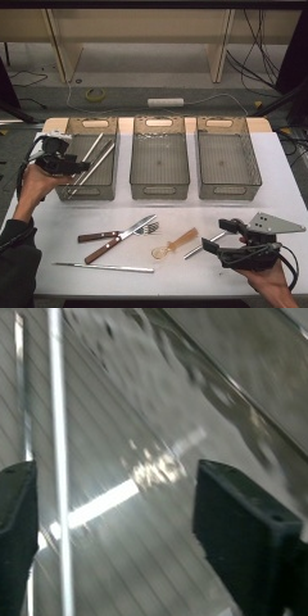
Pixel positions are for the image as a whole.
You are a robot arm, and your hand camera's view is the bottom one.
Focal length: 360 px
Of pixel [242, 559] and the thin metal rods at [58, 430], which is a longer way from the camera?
thin metal rods at [58, 430]
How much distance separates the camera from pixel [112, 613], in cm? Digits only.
17.3
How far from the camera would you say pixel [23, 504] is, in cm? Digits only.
8.1
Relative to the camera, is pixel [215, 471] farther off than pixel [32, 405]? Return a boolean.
False
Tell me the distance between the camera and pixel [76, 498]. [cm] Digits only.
19.4
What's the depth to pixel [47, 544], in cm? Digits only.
17.9
